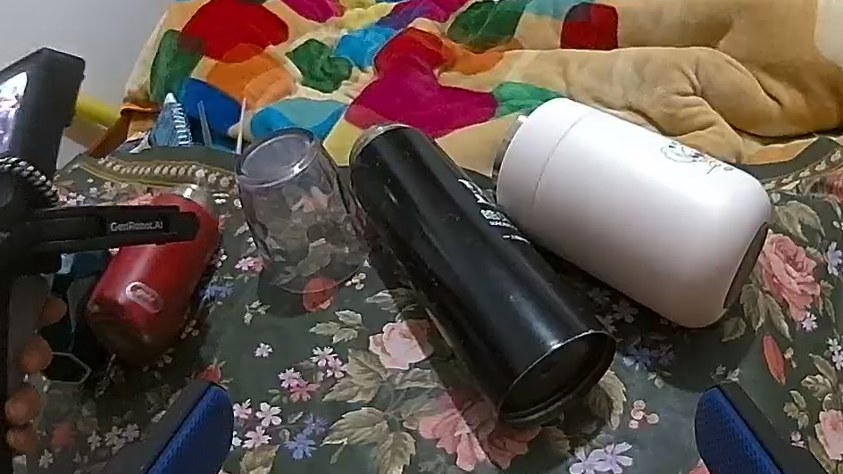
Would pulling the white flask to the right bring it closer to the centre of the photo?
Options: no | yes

no

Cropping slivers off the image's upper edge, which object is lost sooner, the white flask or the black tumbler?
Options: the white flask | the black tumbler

the white flask

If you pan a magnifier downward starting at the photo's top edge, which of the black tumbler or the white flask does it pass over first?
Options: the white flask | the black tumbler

the white flask

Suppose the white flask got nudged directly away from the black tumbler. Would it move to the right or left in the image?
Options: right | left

right

